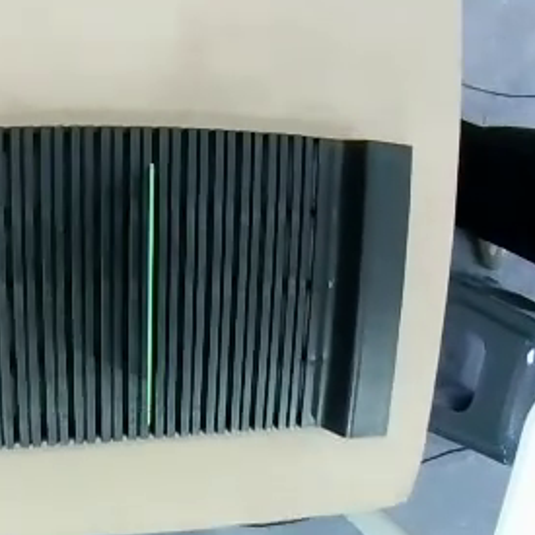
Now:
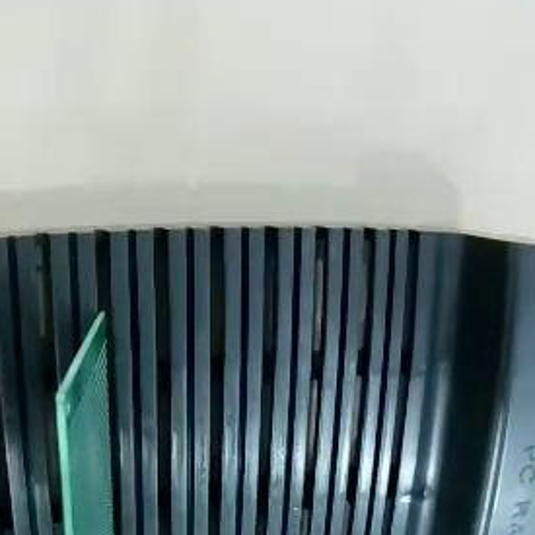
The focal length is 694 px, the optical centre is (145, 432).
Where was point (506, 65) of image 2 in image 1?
[382, 54]
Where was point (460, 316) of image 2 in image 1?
[344, 186]
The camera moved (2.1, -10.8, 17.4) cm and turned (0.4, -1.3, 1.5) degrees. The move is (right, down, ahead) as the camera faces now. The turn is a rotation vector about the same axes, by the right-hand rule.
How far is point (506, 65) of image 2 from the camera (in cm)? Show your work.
Match in image 1: (382, 54)
Lens distortion: too large to triangulate
Depth: about 20.5 cm
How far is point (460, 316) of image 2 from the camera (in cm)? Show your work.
Match in image 1: (344, 186)
Lens distortion: too large to triangulate
Depth: about 20.5 cm
